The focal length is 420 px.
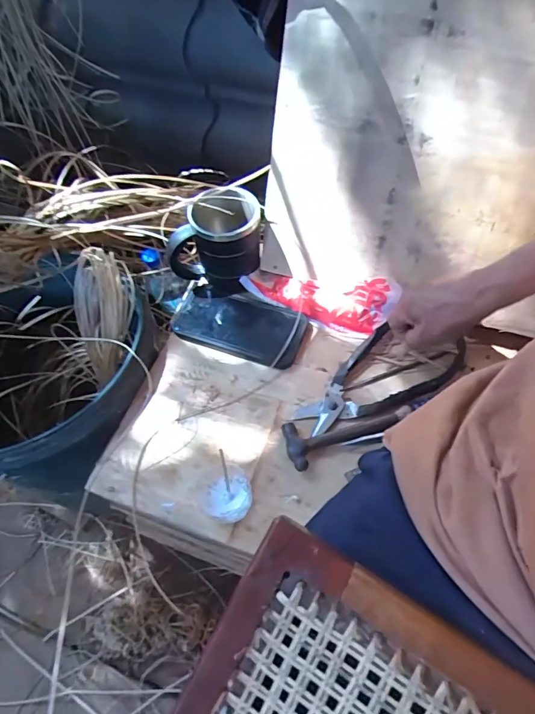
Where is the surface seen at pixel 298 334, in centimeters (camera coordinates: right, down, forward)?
(3.9, -2.7, 53.0)

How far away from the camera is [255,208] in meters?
0.504

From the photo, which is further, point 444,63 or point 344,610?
point 444,63

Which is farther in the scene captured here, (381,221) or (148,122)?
(148,122)

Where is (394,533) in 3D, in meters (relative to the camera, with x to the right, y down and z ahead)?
(0.095, 0.131, 0.315)

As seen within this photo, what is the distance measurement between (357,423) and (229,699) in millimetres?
270

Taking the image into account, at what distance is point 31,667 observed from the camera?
623 millimetres

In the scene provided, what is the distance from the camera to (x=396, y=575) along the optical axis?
0.985 feet

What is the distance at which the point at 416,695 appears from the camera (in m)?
0.266

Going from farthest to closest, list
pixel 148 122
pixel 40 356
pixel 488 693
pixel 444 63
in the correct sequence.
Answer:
pixel 148 122, pixel 40 356, pixel 444 63, pixel 488 693

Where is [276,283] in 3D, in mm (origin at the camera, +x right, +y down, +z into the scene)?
(11, -94, 543)

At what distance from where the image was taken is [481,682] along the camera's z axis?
261 mm

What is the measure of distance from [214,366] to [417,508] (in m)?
0.287

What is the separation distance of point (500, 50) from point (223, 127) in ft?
2.036

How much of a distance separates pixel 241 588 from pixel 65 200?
47.3 cm

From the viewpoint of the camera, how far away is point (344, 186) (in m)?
0.473

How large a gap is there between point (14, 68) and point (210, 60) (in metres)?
0.320

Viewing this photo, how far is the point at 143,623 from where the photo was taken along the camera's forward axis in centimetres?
65.4

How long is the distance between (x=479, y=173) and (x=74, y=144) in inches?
30.01

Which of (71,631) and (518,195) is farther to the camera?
(71,631)

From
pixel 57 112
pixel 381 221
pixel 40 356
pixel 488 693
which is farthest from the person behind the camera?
pixel 57 112

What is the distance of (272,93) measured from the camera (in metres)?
0.796

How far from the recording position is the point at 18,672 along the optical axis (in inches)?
24.44
